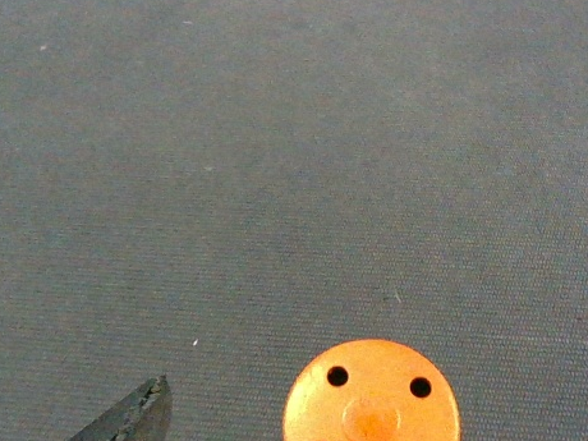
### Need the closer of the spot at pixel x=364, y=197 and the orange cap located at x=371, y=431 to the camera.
orange cap located at x=371, y=431

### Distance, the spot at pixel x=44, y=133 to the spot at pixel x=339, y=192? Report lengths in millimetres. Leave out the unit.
180

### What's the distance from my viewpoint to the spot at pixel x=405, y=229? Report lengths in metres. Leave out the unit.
0.241

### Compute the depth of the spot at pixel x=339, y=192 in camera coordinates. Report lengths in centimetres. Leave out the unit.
25.9

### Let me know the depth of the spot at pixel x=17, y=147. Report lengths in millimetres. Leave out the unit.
309

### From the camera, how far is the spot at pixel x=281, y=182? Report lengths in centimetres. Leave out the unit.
26.7

